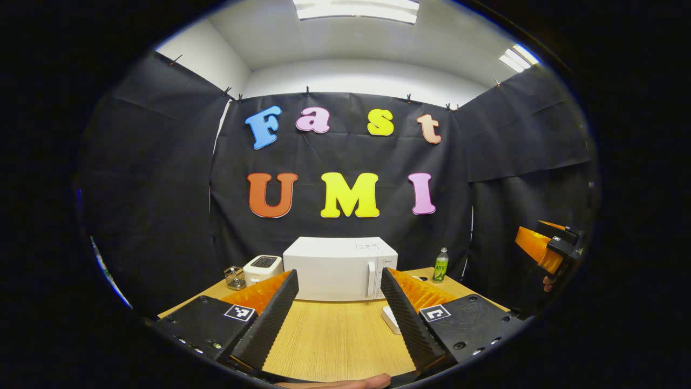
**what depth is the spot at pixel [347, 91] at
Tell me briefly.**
Estimated at 1099 millimetres.

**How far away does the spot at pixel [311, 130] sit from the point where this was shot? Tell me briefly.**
990 millimetres, roughly.

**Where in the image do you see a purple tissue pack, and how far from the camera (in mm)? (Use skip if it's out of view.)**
skip

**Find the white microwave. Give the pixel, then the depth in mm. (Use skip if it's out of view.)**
[335, 269], 518 millimetres

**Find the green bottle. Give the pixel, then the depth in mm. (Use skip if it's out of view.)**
[441, 266], 614 millimetres

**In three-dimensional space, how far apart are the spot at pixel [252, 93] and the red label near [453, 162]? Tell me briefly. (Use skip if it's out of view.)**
skip

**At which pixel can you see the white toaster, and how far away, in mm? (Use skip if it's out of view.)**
[263, 268], 534 millimetres

